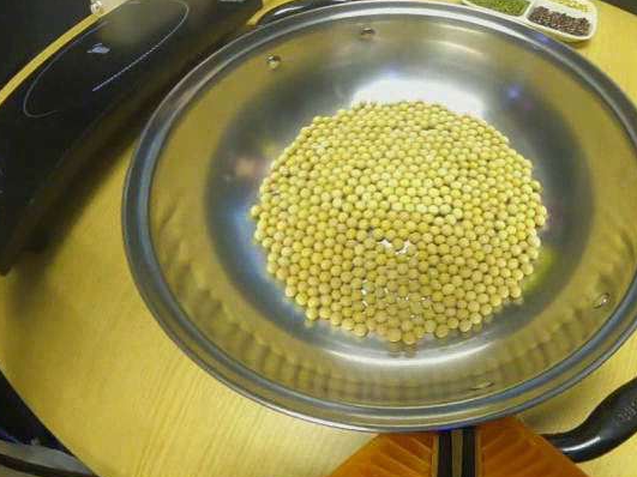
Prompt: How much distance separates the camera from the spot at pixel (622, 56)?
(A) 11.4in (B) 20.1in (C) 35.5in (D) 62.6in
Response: (A) 11.4in

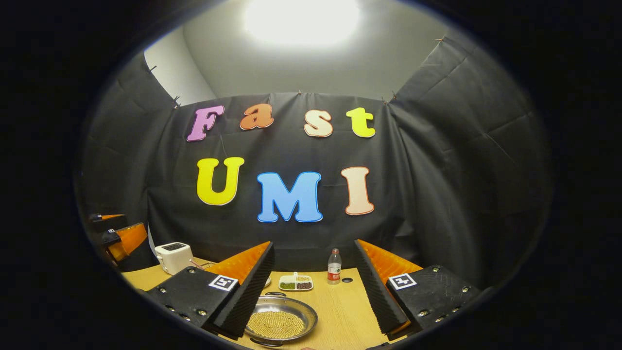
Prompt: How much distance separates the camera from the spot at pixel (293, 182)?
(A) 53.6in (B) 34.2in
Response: (B) 34.2in

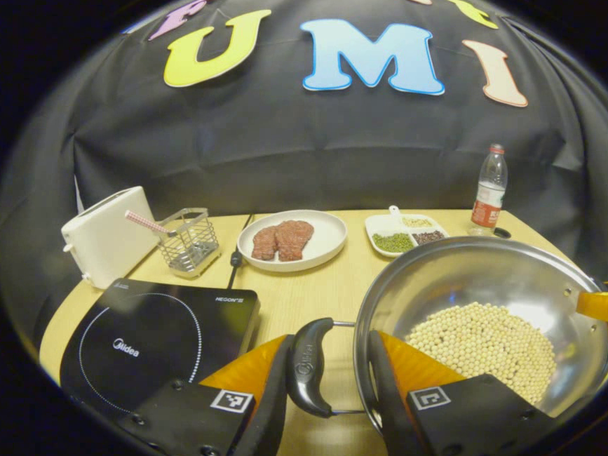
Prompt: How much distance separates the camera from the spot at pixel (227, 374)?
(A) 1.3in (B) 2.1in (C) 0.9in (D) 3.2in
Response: (D) 3.2in

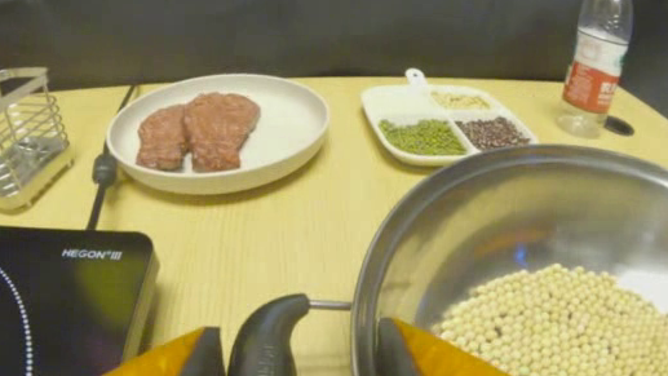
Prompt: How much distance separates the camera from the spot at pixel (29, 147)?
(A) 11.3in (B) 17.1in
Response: (A) 11.3in

